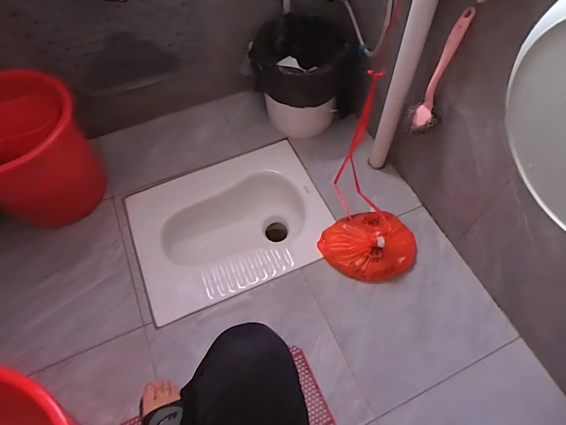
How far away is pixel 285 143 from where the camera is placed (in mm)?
1145

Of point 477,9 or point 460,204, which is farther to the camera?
point 460,204

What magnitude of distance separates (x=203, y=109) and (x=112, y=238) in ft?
1.683

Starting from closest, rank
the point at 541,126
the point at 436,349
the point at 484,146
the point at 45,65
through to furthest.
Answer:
1. the point at 541,126
2. the point at 484,146
3. the point at 436,349
4. the point at 45,65

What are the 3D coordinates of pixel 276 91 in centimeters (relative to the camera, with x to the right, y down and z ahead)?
(-1.6, -32.5, 96.6)

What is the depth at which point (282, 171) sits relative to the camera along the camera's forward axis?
1.092 meters

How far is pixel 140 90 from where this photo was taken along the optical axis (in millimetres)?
1133

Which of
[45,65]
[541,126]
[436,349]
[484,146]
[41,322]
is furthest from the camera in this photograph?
[45,65]

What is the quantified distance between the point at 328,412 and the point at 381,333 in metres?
0.212

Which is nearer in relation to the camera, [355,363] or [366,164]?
[355,363]

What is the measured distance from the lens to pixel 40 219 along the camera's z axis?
1037 millimetres

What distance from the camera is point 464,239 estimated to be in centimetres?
89.2

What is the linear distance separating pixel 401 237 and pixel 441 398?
372 mm

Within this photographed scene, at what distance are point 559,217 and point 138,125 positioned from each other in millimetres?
1123

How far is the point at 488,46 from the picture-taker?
2.079 feet

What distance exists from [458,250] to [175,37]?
3.397 ft

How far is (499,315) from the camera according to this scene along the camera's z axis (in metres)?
0.833

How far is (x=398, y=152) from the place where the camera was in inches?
40.62

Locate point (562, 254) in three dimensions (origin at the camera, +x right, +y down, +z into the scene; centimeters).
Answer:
(51.7, 7.7, 63.3)

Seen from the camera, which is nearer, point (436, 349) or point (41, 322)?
point (436, 349)

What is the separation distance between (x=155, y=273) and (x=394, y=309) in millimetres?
623

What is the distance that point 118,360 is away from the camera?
839 millimetres

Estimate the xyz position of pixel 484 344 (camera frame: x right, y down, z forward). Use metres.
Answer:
(0.468, 0.306, 0.803)
